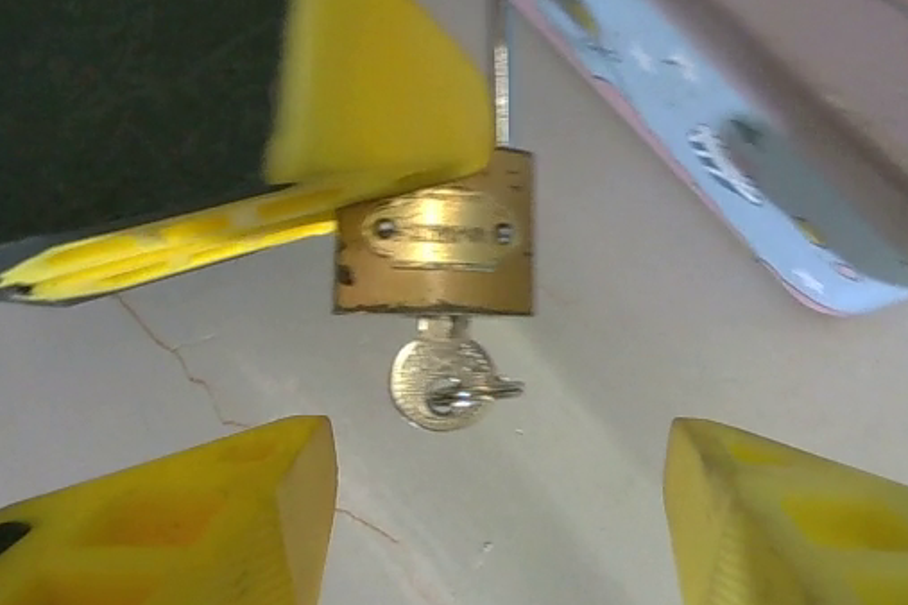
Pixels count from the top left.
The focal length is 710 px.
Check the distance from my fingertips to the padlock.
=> 1.1 in
